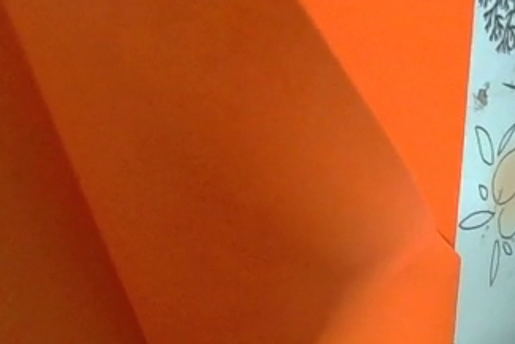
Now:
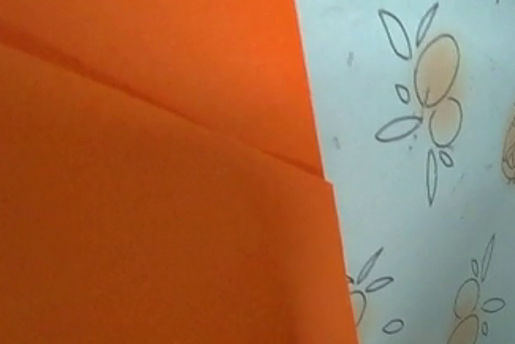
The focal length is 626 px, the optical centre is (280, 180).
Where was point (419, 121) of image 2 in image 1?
[491, 215]
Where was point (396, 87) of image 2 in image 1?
[479, 187]
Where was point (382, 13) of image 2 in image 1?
[477, 128]
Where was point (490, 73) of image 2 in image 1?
out of view
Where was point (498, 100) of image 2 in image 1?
out of view
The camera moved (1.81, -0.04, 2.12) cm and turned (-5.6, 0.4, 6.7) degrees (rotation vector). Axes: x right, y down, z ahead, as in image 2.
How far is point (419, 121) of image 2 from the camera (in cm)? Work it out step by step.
Match in image 1: (491, 215)
Lens distortion: small
Without the rotation = (491, 215) rotated by (5.6, -0.4, -6.7) degrees = (485, 129)
Disparity in x = 485 - 419 = 66 px
Pixels from centre = 485 - 280 = 205 px
Depth = (focal length * move right - pixels from centre * move ahead) / disparity = (626 * 1.81 - 205 * 2.12) / 66 = (1133.06 - 434.6) / 66 = 698.46 / 66 = 10.6 cm
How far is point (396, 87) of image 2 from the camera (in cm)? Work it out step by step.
Match in image 1: (479, 187)
Lens distortion: small
Without the rotation = (479, 187) rotated by (5.6, -0.4, -6.7) degrees = (471, 103)
Disparity in x = 471 - 396 = 75 px
Pixels from centre = 471 - 280 = 191 px
Depth = (focal length * move right - pixels from centre * move ahead) / disparity = (626 * 1.81 - 191 * 2.12) / 75 = (1133.06 - 404.92) / 75 = 728.14 / 75 = 9.7 cm
